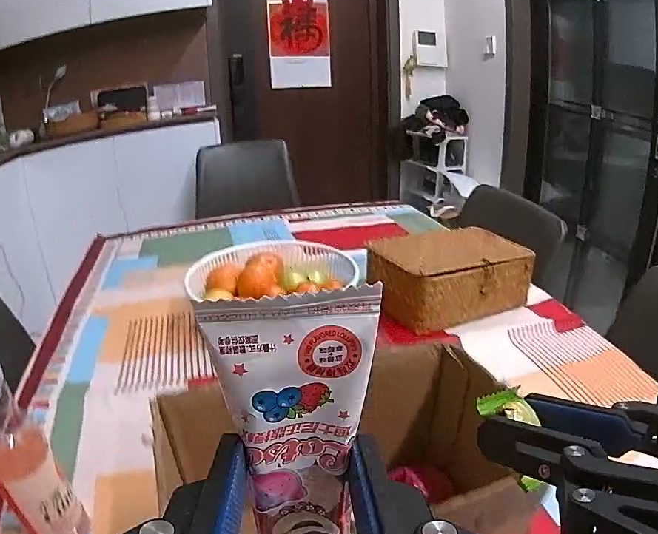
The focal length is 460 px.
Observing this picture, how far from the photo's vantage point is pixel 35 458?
0.28 m

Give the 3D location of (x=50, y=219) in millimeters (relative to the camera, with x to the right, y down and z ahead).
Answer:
(-1244, -256, 1777)

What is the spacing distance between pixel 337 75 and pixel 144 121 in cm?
111.3

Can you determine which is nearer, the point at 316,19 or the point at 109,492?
the point at 109,492

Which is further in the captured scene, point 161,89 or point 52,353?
point 161,89

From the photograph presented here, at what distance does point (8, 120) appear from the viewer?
5.867 feet

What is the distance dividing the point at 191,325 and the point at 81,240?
150.6 cm

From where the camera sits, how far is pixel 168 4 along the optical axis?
1606mm

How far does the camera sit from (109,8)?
153.3cm

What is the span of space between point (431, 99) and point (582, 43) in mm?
970

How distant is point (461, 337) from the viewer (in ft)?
2.08

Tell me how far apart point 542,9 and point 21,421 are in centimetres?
219.5

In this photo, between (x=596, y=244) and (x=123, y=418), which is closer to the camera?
(x=123, y=418)

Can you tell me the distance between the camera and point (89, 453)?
417 mm

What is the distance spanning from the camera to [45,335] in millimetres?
648

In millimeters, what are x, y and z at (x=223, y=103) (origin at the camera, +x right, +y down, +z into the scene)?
(-511, -833, 2135)

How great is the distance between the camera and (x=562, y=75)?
1652 millimetres

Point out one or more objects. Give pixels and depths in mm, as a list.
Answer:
- lollipop packet (294, 393): 103 mm
